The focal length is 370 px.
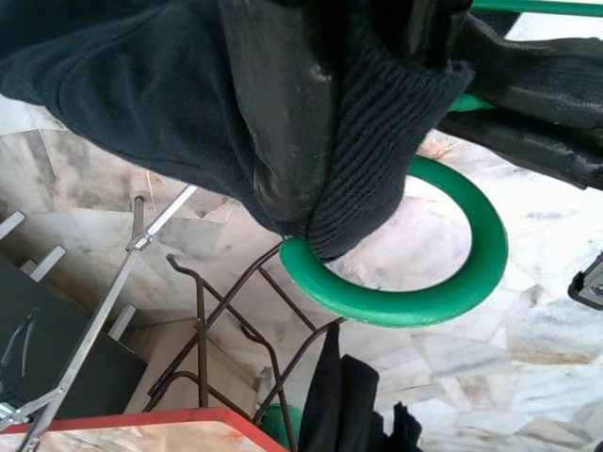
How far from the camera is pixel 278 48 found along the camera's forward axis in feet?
0.224

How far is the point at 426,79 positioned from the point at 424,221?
1.006m

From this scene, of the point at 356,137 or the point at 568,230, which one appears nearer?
the point at 356,137

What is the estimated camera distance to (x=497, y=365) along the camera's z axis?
1427 millimetres

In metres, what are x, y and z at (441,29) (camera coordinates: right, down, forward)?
(0.025, -0.037, 0.067)

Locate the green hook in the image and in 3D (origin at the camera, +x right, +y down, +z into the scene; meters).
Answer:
(471,273), at (0.033, 0.008, 0.072)

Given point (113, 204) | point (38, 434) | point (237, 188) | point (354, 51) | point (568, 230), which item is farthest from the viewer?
point (113, 204)

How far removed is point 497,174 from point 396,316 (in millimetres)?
978

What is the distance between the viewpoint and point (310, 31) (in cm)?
6.4

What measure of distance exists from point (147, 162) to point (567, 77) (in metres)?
0.136

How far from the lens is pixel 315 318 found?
1.391 m

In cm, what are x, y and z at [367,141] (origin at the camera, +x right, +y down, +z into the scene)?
(1.4, -1.9, 7.9)

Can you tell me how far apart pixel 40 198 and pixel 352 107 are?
1454 mm

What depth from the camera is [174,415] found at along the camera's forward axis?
1.863 feet

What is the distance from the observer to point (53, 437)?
0.686 m

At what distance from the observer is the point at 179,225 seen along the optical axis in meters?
1.181

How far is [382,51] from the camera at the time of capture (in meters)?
0.068

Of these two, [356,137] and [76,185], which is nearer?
[356,137]
